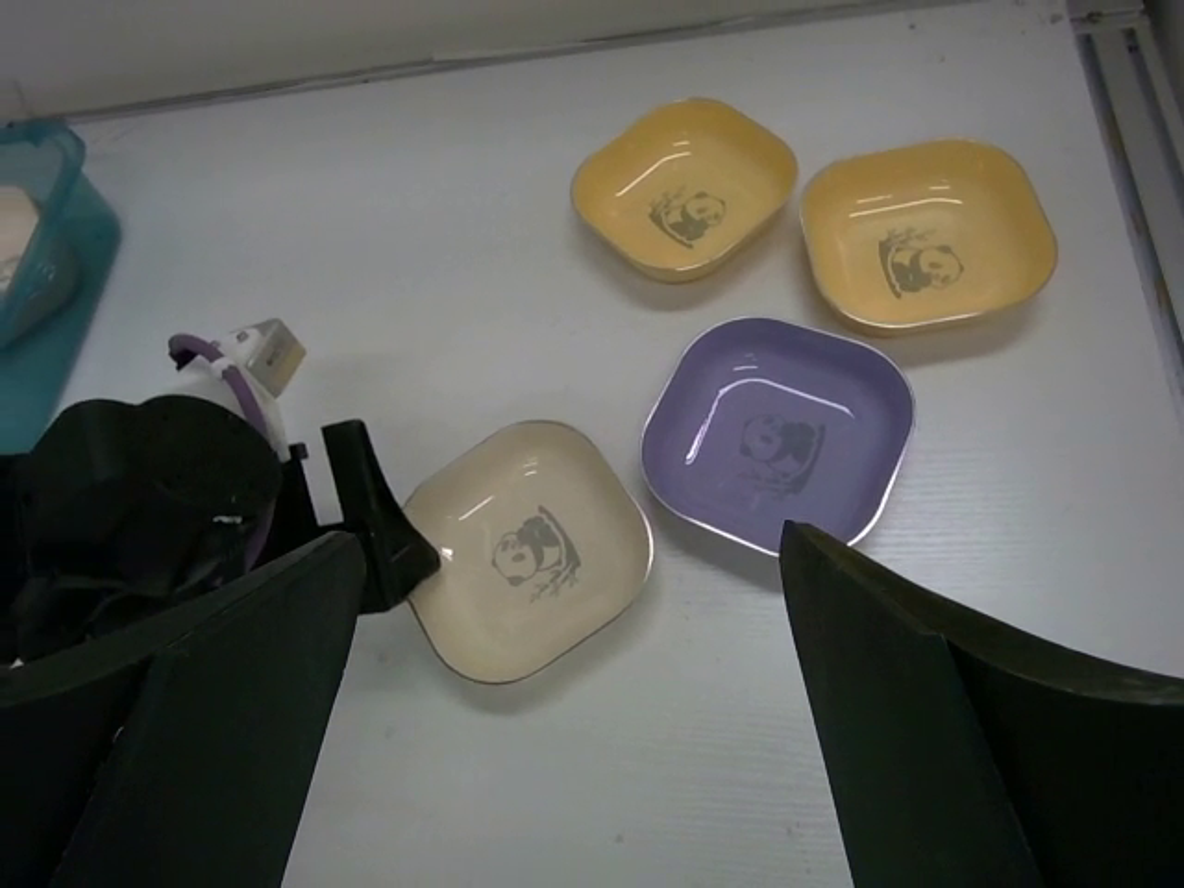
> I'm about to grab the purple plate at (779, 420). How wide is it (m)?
It's about 0.142 m across.
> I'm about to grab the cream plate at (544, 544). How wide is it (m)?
It's about 0.149 m across.
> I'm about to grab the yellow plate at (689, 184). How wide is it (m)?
It's about 0.136 m across.
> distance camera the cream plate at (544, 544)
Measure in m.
It's roughly 0.460 m from the lens.
